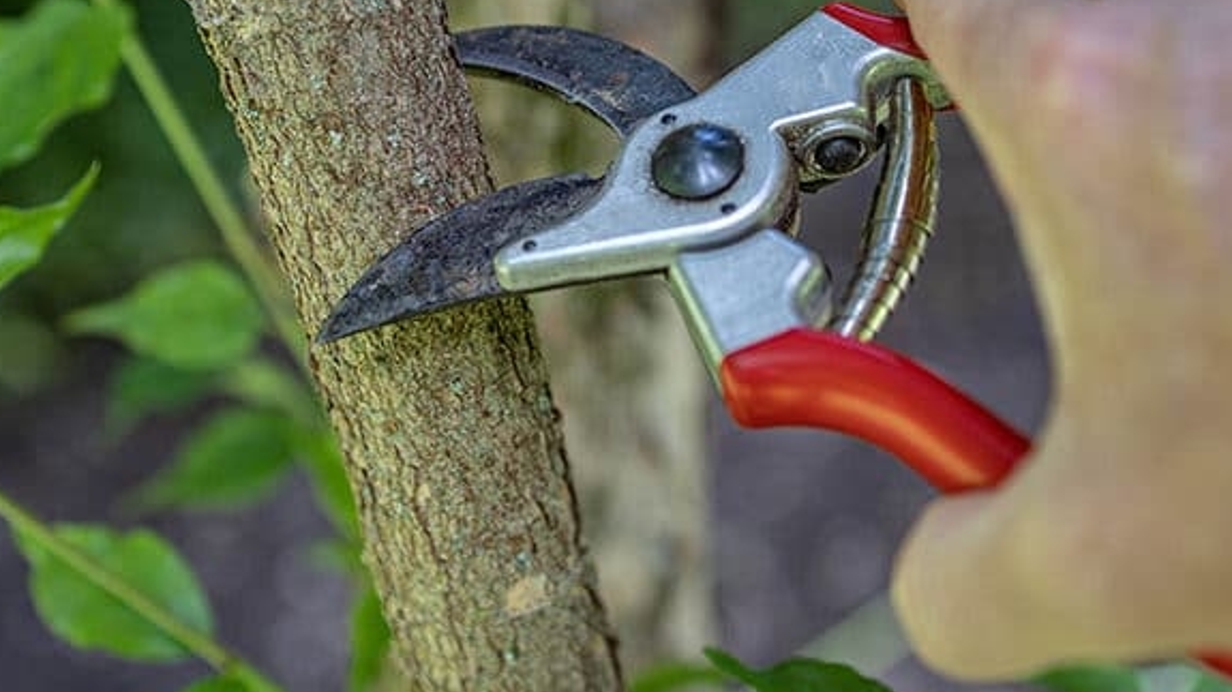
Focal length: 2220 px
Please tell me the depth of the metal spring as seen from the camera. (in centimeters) 35.3 cm
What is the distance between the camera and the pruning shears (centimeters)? 33.9 cm
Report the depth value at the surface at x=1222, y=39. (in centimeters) 28.4 cm
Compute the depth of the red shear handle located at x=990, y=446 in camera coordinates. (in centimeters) 31.5 cm
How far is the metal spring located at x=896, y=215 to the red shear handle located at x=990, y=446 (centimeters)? 5.0 cm
